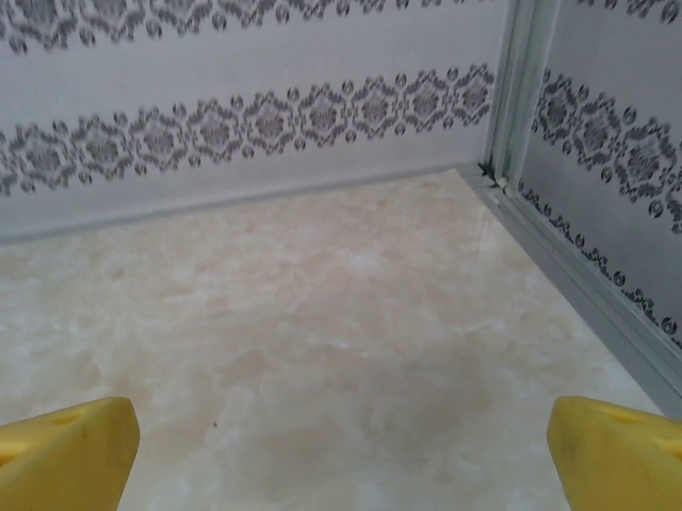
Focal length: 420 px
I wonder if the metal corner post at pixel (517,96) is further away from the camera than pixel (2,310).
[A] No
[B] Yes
B
